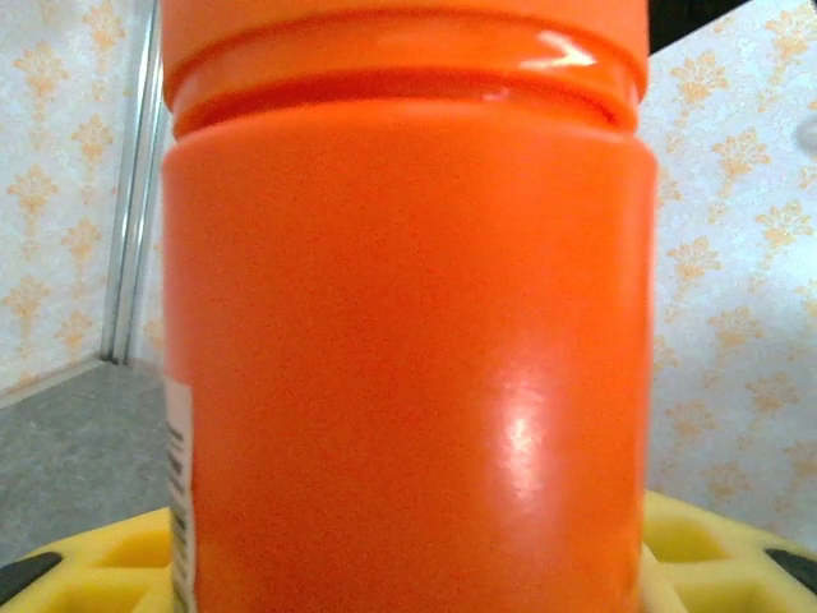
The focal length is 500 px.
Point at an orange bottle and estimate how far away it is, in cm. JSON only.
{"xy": [410, 181], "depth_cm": 4.3}
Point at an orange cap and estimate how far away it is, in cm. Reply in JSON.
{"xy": [197, 26], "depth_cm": 4.9}
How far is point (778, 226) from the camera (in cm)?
54.3
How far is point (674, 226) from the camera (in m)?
0.567
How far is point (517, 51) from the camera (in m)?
0.046
